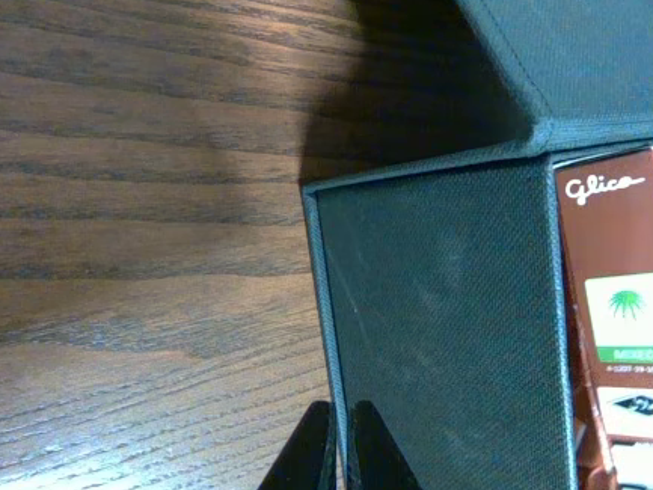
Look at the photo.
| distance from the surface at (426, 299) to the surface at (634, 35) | 8 centimetres |
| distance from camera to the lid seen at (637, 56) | 10 centimetres |
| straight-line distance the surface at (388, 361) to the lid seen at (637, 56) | 9 centimetres |
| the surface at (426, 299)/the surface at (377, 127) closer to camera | The surface at (426, 299) |
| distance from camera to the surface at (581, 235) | 9 centimetres |
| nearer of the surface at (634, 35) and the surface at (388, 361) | The surface at (634, 35) |
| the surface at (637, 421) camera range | 10 centimetres |
